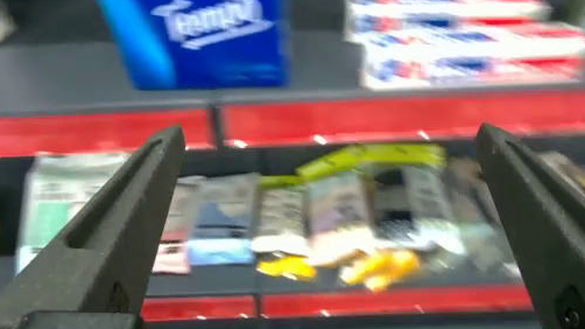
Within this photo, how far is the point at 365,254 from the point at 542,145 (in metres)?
0.51

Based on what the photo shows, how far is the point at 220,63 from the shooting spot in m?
0.37

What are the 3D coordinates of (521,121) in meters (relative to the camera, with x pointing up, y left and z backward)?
(0.042, -0.227, -0.374)

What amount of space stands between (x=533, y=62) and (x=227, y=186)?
0.58 meters

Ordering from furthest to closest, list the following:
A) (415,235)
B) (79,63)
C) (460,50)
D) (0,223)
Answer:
(0,223), (415,235), (79,63), (460,50)

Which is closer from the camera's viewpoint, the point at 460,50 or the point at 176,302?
the point at 460,50

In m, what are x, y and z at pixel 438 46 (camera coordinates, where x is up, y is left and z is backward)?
(0.110, -0.135, -0.348)

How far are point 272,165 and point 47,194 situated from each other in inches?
16.86

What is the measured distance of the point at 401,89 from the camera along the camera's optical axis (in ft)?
1.20

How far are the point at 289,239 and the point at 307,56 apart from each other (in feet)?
1.24

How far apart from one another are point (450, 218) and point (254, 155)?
1.310 ft

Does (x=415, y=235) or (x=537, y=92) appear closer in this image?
(x=537, y=92)

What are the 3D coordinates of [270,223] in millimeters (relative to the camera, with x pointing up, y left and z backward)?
(-111, 42, -725)

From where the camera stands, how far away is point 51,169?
0.71 metres

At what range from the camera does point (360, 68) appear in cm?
40.0

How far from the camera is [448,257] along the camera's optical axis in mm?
631

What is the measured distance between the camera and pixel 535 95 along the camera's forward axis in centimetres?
36.5

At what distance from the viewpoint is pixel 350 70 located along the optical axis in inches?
15.66

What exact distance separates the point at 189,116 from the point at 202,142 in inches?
1.16

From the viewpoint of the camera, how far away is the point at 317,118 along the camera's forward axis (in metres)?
0.37

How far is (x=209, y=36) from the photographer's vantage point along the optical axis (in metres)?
0.35

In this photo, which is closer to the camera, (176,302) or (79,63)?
(79,63)

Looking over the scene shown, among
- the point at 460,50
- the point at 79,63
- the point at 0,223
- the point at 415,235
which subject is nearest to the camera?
the point at 460,50
